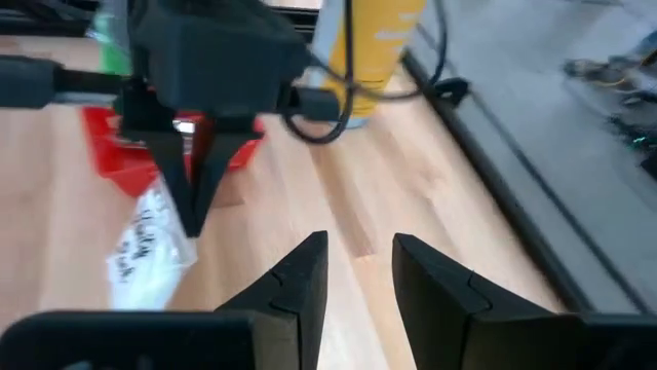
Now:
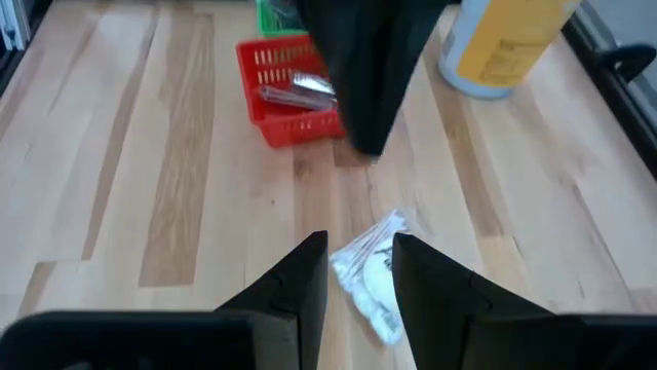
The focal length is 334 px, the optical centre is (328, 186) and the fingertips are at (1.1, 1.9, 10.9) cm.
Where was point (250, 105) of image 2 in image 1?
[96, 156]
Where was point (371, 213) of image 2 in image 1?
[247, 249]
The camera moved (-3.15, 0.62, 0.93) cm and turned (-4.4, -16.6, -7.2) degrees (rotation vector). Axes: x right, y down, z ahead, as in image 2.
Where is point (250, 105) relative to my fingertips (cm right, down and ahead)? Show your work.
In image 1: (96, 156)
Lens distortion: small, but the shift is too small to rely on once the turn is undone
Estimated depth ≈ 31.2 cm
Right of the camera = (x − centre x) × depth / focal length = (250 − 328) × 31.2 / 334 = -7.3 cm
Down from the camera = (y − centre y) × depth / focal length = (105 − 186) × 31.2 / 334 = -7.6 cm
Offset = (right, down, depth) − fingertips = (-7.3, -7.6, 31.2) − (1.1, 1.9, 10.9) = (-8.4, -9.5, 20.3) cm
Between the fingers? no
